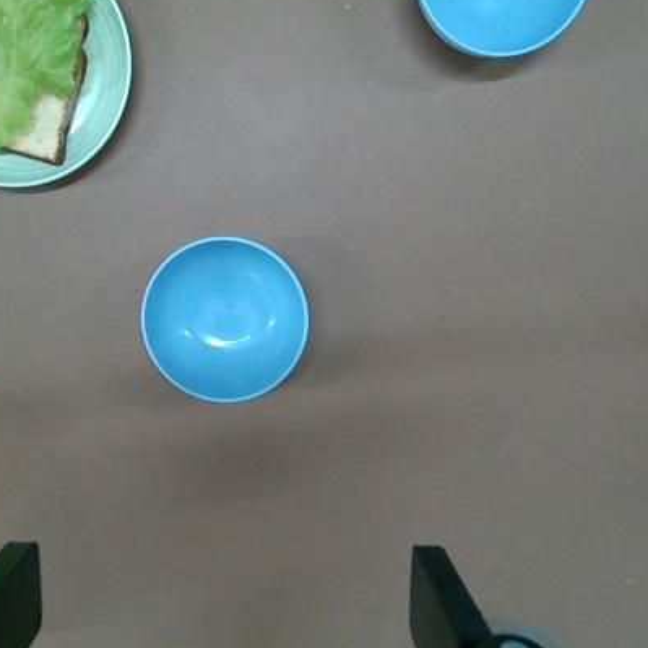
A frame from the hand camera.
Is the blue bowl at <224, 315> less than 20 cm from where the fingers end?
no
